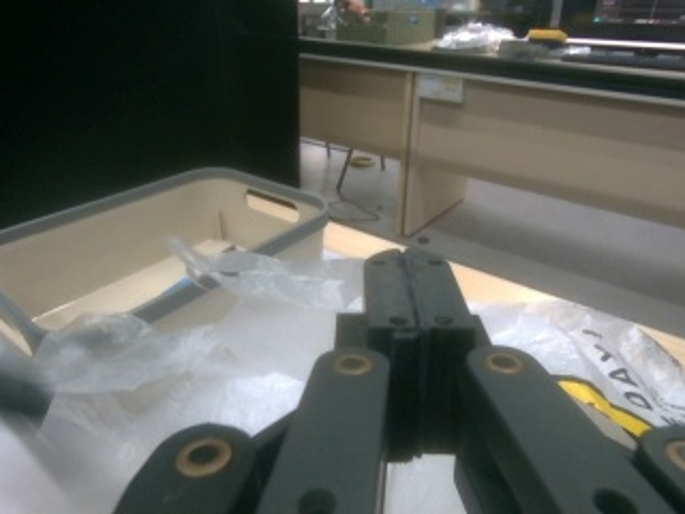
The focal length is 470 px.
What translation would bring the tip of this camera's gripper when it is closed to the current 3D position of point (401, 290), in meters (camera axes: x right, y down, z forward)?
(-0.001, 0.000, -0.017)

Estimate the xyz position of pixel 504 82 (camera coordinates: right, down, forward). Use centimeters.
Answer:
(51.9, -55.9, 146.7)

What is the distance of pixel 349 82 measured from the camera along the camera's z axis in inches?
75.15

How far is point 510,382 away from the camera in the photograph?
65mm

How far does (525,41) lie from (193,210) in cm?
147.4

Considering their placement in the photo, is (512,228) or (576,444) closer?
(576,444)

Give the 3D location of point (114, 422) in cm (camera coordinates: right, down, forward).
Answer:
(-16.1, 11.8, 33.5)

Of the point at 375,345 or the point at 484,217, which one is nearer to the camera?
the point at 375,345

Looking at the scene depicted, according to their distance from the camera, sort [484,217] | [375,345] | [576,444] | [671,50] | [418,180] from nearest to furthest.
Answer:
[576,444] < [375,345] < [671,50] < [418,180] < [484,217]

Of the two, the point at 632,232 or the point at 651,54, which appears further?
the point at 632,232

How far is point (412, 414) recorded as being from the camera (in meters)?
0.08

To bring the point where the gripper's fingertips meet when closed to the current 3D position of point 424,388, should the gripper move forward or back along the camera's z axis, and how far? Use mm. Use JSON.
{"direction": "back", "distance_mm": 31}

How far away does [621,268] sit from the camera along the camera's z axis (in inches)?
71.58

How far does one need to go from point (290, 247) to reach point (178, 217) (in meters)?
0.19

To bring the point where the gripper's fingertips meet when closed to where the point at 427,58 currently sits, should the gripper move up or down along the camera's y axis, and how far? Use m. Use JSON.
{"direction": "up", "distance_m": 0.608}

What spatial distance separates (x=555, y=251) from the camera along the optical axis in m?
1.93

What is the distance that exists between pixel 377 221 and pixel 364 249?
1576 mm

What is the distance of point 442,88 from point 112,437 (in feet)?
5.30

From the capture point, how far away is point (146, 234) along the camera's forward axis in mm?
508

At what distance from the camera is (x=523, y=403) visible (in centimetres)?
6.1

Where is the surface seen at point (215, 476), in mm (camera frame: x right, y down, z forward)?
(-14, 24, 52)

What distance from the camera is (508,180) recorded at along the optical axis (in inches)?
66.20

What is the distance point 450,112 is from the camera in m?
1.70

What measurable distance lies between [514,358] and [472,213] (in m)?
2.27

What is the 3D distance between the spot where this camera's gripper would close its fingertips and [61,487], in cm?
29.3

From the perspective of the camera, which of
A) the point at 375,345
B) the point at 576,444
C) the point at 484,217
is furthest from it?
the point at 484,217

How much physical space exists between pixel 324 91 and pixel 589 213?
1417 millimetres
